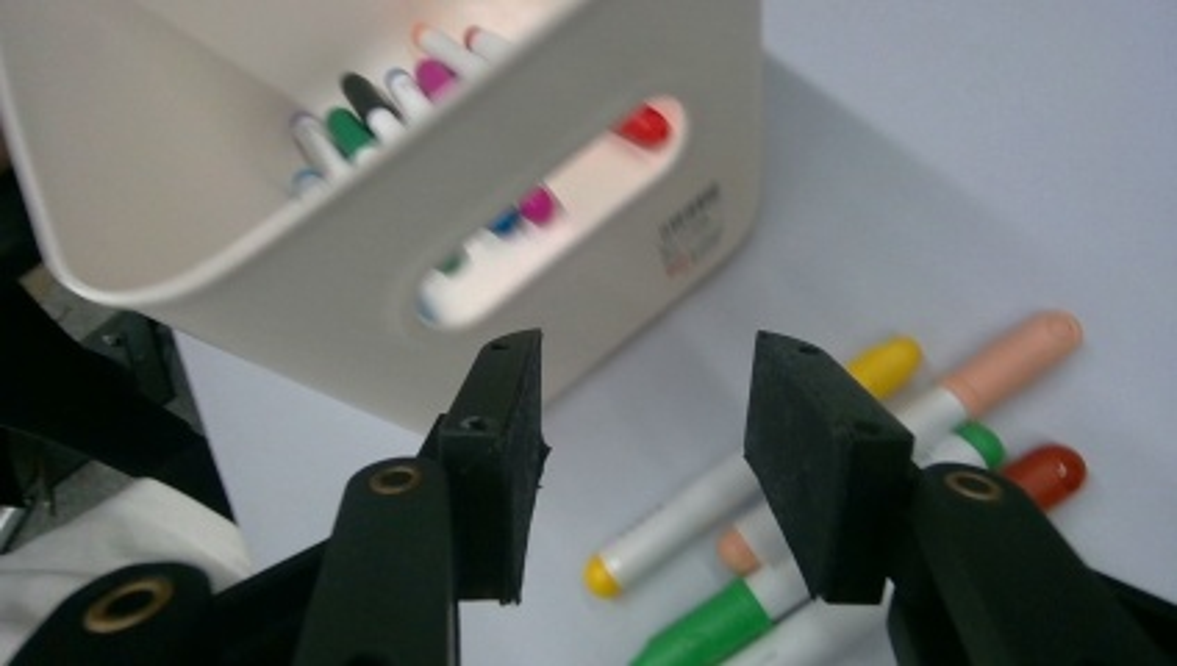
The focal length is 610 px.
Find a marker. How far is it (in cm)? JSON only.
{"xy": [725, 487], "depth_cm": 19.9}
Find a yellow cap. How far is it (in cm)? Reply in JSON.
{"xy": [884, 367], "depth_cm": 19.9}
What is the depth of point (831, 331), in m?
0.22
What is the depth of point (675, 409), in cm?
22.7
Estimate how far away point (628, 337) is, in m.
0.23
